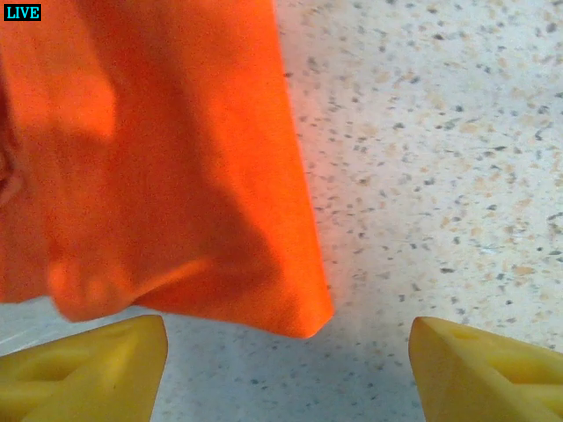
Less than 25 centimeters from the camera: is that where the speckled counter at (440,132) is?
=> Yes
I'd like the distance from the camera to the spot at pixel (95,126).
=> It's roughly 16.5 centimeters from the lens.
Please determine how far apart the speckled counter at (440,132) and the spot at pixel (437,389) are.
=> Estimated: 8.6 centimeters.
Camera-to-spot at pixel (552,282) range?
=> 11.6 centimeters.
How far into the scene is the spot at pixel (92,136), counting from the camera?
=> Roughly 16.6 centimeters.
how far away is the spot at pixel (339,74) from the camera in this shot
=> About 13.7 centimeters from the camera.
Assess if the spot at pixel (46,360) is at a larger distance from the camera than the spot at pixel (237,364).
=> No
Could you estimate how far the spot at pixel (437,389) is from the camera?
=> It's 7.8 centimeters away.
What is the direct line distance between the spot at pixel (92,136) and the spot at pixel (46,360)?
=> Looks like 12.5 centimeters.
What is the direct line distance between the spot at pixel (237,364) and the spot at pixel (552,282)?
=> Straight line: 15.6 centimeters.
